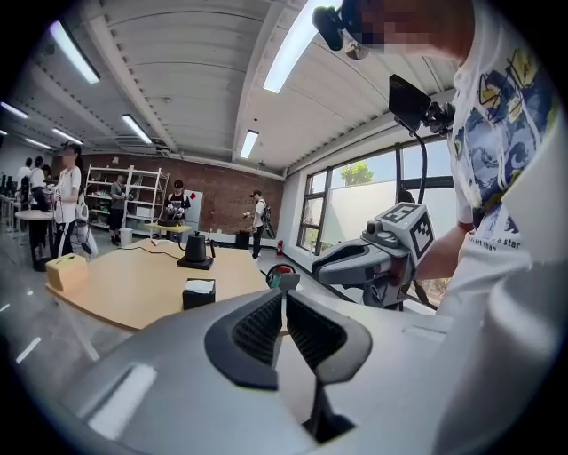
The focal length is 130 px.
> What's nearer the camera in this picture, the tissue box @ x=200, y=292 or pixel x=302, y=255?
The tissue box @ x=200, y=292 is closer to the camera.
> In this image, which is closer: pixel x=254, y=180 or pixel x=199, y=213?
Going with pixel x=199, y=213.
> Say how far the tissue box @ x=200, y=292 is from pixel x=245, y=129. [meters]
About 3.10 m apart.
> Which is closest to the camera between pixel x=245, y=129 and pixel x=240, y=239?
Pixel x=245, y=129 is the nearer one.
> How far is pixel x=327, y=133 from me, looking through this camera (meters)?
Depth: 2.24 m.
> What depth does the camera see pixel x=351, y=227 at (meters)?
It's 2.38 m away.
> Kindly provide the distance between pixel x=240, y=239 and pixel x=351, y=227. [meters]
About 3.12 m, straight-line.
